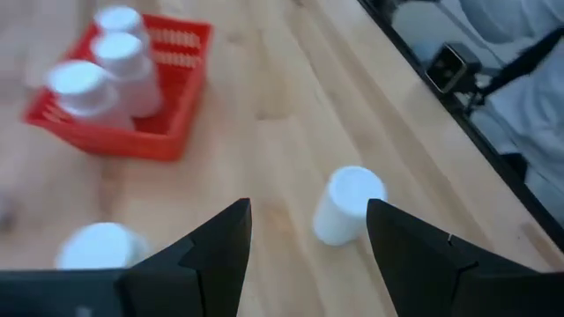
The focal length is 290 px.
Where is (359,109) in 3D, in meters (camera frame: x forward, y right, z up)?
(0.331, 0.086, 0.060)

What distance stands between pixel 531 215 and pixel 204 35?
38.0cm

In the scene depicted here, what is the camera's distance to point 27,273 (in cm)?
3.5

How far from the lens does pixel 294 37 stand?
15.38 inches

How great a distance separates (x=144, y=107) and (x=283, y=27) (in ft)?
0.748

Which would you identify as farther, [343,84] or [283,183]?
[343,84]

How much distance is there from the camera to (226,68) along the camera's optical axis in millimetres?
342

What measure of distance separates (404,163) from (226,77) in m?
0.221

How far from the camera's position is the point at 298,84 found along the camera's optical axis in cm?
34.2

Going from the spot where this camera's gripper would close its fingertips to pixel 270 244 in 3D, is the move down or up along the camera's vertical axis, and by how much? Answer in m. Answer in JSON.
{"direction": "down", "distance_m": 0.050}

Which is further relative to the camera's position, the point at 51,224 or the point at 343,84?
the point at 343,84

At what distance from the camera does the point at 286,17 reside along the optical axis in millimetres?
415

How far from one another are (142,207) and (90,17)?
286mm

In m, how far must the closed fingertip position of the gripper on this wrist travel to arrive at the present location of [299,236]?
0.140

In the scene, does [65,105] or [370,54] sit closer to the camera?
[65,105]

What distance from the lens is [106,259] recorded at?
0.492 feet

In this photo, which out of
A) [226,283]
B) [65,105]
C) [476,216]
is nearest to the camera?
[226,283]

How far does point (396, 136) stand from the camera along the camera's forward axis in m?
0.315

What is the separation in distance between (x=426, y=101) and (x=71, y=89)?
36.1cm

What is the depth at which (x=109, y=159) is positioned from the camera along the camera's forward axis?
0.849 ft

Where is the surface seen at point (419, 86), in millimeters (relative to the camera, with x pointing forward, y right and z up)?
(365, 174, 96)

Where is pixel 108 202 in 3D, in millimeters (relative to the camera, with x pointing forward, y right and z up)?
(238, -148, -34)

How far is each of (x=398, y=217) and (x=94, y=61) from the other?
0.986ft

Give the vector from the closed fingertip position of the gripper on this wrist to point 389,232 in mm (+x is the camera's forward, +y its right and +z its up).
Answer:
(-23, 22, -3)

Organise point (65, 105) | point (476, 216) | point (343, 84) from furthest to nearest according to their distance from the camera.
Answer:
point (343, 84)
point (476, 216)
point (65, 105)

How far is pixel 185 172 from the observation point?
26.2 cm

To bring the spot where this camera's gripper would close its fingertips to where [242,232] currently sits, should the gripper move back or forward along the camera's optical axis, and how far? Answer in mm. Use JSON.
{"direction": "back", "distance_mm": 21}
